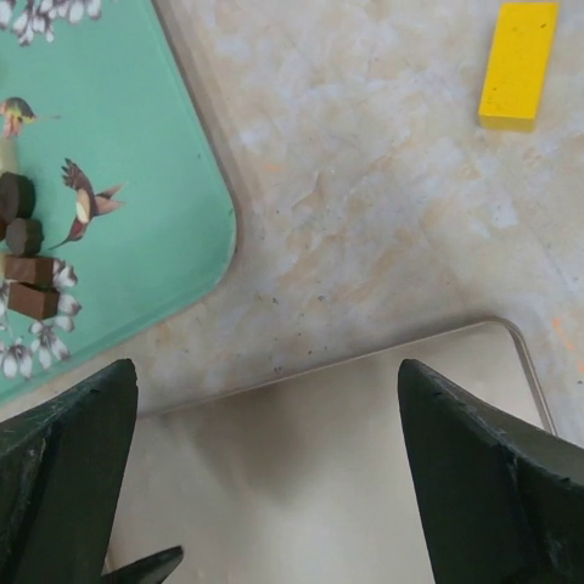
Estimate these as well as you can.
Can you tell how far the green tray near (89,67) is from the camera? Roughly is fine. The distance between the camera and the green tray near (89,67) comes out to 366 mm.
Checking: how far is the chocolate near (35,303) from my camera right now? Roughly is fine. From where the picture was taken, the chocolate near (35,303) is about 376 mm away.
The chocolate near (35,303) right of the gripper? Return a boolean. false
In which lateral direction, left or right, does the green tray near (89,67) sit relative to the gripper? With respect to the fingers, the green tray near (89,67) is located on the left.
